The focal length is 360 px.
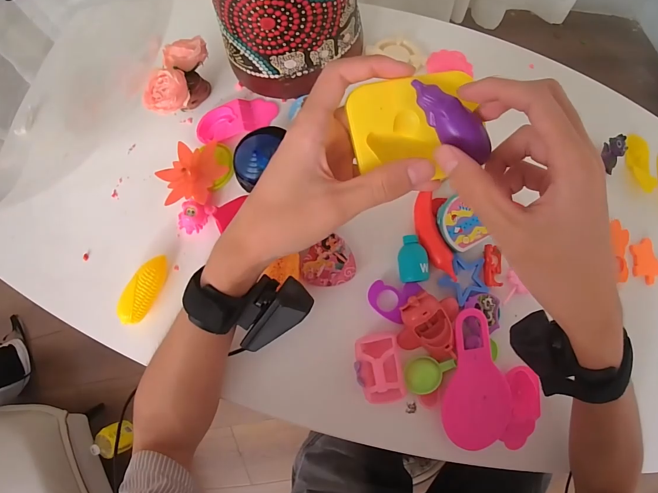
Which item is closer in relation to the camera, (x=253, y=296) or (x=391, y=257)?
(x=253, y=296)

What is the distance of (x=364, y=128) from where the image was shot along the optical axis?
0.663 ft

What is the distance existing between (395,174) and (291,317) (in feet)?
0.438

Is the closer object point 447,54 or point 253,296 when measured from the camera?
point 253,296

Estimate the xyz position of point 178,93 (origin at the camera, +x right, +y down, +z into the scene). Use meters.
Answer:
(-0.148, -0.148, 0.307)

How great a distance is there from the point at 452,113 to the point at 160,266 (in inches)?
11.19

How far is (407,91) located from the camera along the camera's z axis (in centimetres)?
19.4

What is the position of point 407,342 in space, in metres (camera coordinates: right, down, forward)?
(0.068, 0.083, 0.300)

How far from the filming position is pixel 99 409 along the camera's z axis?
0.848 metres

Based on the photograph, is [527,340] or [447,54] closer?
[527,340]

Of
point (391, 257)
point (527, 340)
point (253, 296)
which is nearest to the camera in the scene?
point (527, 340)

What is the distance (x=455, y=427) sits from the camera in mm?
278

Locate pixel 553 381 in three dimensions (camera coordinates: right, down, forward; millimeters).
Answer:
(148, 89, 195)

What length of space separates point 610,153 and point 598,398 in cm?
28.3

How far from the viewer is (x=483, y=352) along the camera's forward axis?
28.6cm

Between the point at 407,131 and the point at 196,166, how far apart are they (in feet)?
0.715

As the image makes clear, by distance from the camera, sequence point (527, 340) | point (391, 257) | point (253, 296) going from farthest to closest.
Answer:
point (391, 257)
point (253, 296)
point (527, 340)

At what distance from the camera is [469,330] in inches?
11.89

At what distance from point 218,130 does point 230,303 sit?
0.654 ft

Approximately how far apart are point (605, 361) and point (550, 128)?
0.453 ft

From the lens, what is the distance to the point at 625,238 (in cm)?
30.3

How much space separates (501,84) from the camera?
15.7 cm

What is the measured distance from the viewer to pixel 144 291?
31.2 cm
